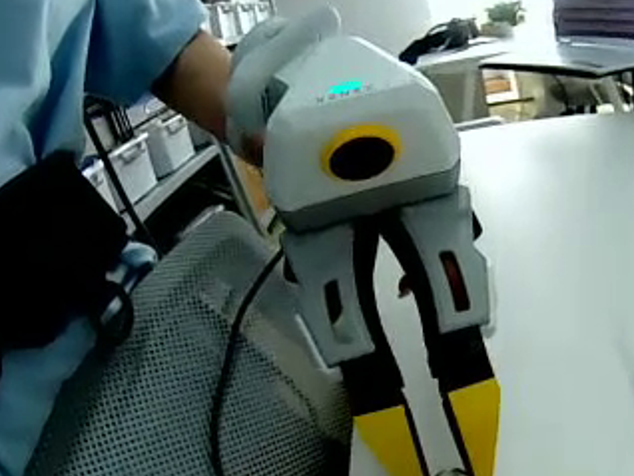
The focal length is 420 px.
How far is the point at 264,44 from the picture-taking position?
0.480ft

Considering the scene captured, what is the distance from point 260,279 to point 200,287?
0.05 metres

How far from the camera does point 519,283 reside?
32.4cm

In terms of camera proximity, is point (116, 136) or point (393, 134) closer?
point (393, 134)

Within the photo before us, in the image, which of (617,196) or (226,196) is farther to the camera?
(226,196)

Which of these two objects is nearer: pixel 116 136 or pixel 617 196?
pixel 617 196

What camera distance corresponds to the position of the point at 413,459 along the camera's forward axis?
14.0 cm

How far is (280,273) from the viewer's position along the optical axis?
13.47 inches

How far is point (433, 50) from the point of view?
9.116 feet

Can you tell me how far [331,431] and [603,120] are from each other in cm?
67.7

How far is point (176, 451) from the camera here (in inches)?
8.44

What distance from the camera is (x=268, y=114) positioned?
0.15 metres

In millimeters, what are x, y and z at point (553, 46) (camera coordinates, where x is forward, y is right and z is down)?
(849, 528, -499)

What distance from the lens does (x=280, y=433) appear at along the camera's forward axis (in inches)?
10.51

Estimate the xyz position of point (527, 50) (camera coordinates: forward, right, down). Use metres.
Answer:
(0.866, 0.464, -0.477)

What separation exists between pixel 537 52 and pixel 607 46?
0.551 ft

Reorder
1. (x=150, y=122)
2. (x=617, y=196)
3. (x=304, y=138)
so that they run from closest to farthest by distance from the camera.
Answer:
(x=304, y=138), (x=617, y=196), (x=150, y=122)

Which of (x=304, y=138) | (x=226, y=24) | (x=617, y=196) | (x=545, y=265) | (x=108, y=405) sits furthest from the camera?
(x=226, y=24)

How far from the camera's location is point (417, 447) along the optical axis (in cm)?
14.2

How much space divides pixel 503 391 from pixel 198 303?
21.4 cm

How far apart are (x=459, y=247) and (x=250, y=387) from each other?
0.18 metres

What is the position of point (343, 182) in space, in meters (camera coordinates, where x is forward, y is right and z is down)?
(0.151, 0.009, -0.020)

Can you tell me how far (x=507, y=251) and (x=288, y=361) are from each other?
0.22m
